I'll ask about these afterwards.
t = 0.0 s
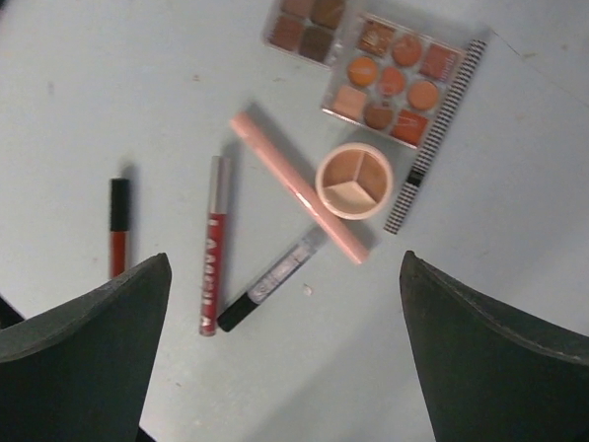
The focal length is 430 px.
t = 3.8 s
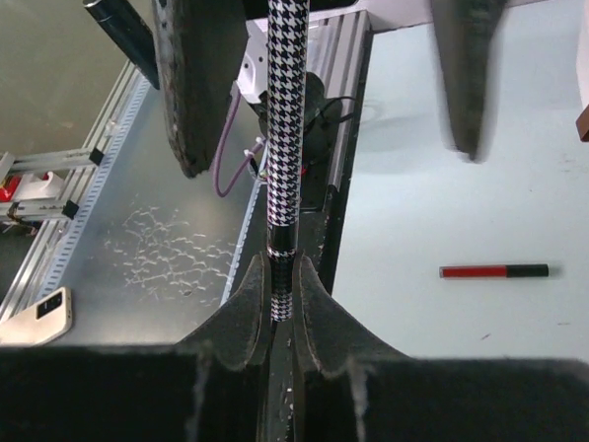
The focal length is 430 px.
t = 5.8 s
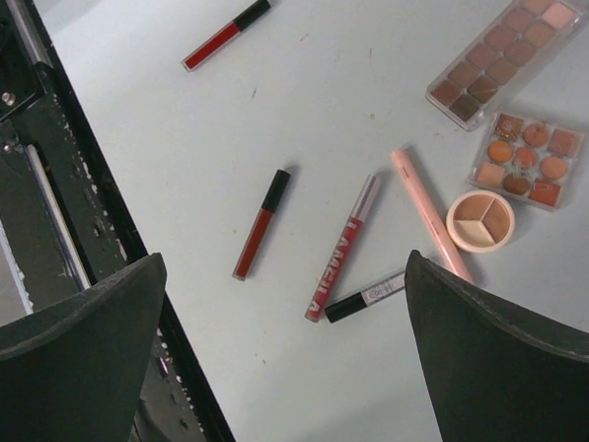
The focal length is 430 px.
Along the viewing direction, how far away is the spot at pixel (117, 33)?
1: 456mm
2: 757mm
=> 1: 456mm
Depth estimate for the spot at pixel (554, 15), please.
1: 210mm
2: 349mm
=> 2: 349mm
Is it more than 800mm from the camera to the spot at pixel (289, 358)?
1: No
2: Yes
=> 1: No
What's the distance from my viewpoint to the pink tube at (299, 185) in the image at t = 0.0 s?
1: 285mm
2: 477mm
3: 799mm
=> 1: 285mm
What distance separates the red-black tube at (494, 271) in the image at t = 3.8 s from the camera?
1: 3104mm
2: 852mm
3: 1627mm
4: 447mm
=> 4: 447mm
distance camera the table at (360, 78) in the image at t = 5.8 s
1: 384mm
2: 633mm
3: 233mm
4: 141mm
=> 1: 384mm
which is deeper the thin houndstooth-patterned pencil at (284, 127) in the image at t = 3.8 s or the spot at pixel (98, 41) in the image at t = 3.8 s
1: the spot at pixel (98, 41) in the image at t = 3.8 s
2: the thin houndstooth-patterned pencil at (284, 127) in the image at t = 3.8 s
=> 1: the spot at pixel (98, 41) in the image at t = 3.8 s
